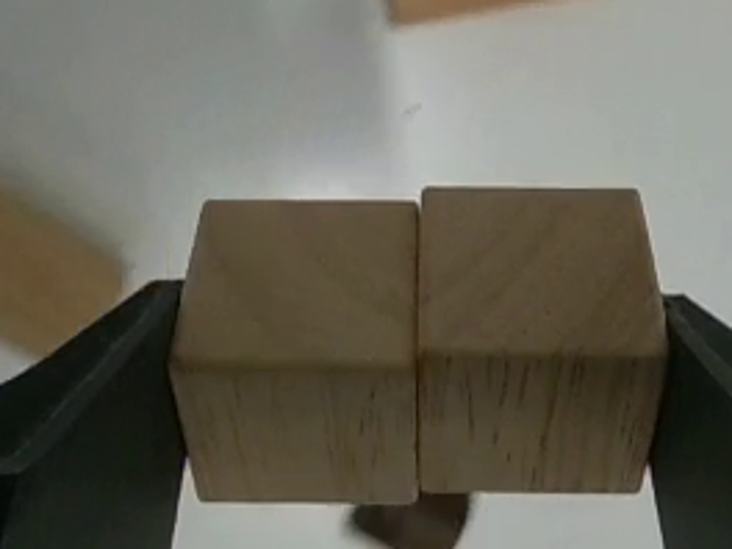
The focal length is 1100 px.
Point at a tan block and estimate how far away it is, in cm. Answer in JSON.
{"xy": [542, 345], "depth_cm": 12.7}
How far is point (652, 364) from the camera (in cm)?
12.7
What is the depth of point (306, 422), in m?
0.133
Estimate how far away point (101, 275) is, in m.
0.319
